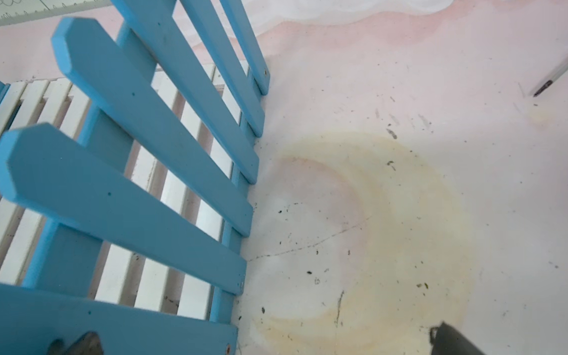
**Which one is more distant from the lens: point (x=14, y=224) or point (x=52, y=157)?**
Point (x=14, y=224).

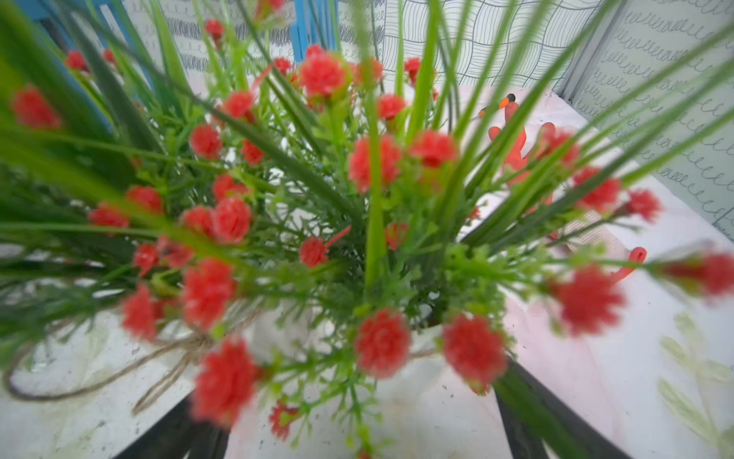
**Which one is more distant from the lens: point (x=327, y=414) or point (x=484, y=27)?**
Point (x=484, y=27).

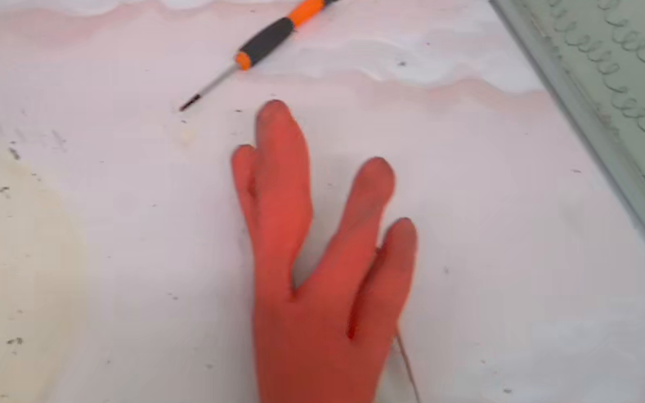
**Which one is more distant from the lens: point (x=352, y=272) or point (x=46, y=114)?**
Point (x=46, y=114).

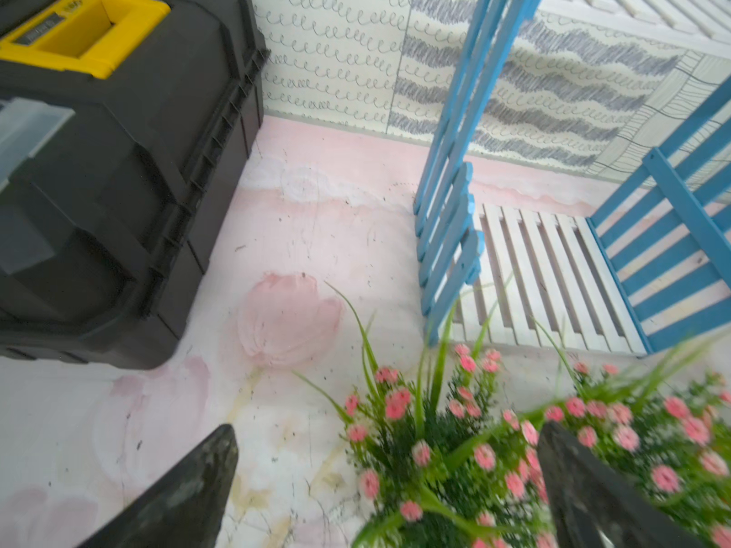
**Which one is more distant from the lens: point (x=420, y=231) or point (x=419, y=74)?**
Point (x=419, y=74).

